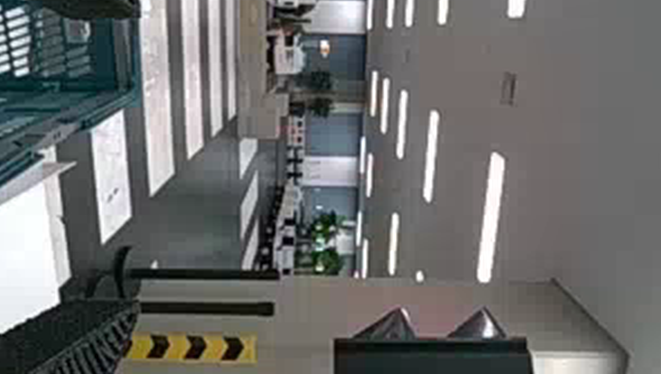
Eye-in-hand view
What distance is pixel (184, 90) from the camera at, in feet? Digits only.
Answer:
12.7
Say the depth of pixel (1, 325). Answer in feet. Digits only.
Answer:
1.7
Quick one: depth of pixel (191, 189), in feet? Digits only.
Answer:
13.9
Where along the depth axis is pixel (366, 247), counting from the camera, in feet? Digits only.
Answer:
39.3
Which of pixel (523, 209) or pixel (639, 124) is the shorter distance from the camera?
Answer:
pixel (639, 124)
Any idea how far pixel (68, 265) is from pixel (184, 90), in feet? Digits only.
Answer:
6.8
